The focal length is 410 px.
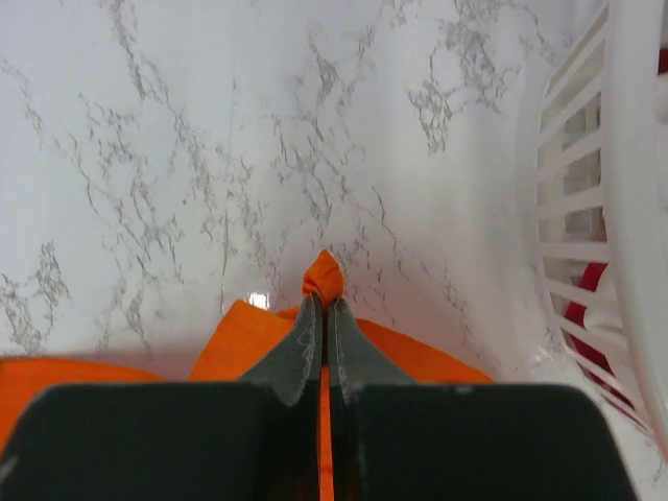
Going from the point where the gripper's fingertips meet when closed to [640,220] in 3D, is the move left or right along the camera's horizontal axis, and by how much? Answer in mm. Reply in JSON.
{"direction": "right", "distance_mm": 94}

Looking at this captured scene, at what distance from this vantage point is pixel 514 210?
0.28 metres

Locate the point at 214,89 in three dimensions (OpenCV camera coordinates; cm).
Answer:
(-9.0, -12.4, 30.9)

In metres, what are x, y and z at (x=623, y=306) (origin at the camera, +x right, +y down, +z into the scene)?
(0.090, 0.017, 0.125)

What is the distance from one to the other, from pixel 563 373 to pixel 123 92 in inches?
15.18

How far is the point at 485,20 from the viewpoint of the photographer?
28.1 cm

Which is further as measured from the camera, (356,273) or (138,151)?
(138,151)

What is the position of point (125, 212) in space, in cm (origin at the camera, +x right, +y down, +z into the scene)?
(-16.2, -3.1, 31.9)

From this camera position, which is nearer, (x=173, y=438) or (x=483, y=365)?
(x=173, y=438)

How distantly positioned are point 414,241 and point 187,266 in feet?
0.56

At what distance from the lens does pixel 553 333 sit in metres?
0.27

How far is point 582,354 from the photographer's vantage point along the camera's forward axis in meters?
0.22

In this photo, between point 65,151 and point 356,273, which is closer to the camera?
point 356,273

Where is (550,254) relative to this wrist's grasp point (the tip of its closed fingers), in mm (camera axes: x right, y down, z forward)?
(124, -19, 78)

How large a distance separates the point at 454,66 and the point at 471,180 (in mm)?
81

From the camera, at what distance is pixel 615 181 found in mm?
123

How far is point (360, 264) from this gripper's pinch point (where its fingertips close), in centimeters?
14.6

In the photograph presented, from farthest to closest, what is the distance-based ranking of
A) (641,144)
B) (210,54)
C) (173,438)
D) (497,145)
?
1. (210,54)
2. (497,145)
3. (641,144)
4. (173,438)

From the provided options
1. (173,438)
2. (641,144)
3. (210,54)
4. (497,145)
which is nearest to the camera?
(173,438)

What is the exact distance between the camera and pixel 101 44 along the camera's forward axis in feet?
1.06

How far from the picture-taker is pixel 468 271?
28.2 cm

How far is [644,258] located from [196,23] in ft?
1.07

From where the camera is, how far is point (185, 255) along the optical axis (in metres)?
0.31

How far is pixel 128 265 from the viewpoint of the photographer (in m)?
0.32

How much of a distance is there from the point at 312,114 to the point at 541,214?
16.9 cm

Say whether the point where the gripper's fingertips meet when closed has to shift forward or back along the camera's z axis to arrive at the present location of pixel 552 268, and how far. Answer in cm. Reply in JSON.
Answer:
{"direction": "forward", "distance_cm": 9.1}

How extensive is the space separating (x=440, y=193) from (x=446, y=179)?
0.035 feet
